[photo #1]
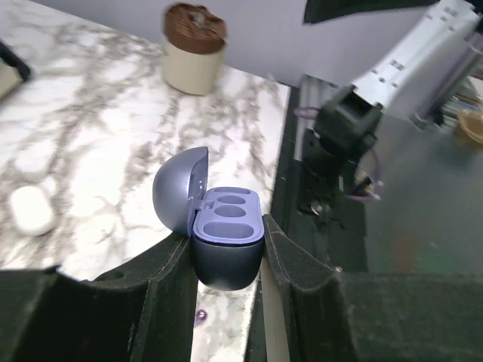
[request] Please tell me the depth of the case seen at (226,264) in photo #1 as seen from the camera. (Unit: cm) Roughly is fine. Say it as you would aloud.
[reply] Ten centimetres
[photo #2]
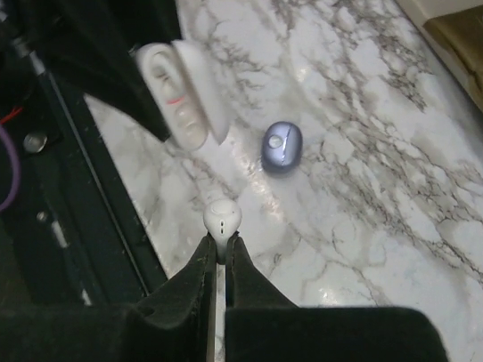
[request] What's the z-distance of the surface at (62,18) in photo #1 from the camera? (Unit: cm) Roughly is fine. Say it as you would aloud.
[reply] Sixty-two centimetres
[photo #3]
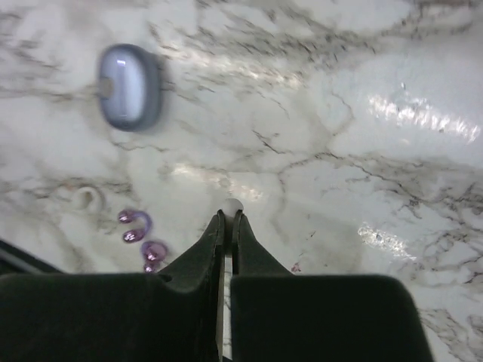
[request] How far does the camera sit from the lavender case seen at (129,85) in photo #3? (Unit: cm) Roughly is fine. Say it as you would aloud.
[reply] Twenty-one centimetres
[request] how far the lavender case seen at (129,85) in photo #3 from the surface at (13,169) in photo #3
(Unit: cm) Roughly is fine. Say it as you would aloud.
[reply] Eighteen centimetres
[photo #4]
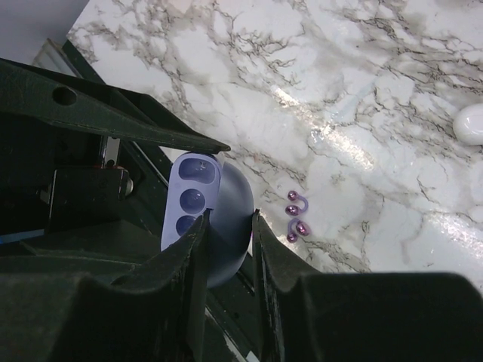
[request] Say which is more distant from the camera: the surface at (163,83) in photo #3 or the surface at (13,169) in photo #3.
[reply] The surface at (13,169) in photo #3
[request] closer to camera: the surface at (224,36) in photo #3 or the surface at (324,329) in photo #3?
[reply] The surface at (324,329) in photo #3
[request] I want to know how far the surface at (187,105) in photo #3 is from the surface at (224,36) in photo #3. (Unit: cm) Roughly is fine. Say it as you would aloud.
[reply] Six centimetres
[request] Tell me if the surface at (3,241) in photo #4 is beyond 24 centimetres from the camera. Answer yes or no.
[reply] No
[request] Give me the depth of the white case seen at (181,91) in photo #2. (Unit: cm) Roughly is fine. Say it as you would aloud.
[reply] Nineteen centimetres
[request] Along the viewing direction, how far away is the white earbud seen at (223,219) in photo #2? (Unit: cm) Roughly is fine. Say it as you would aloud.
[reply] Fourteen centimetres
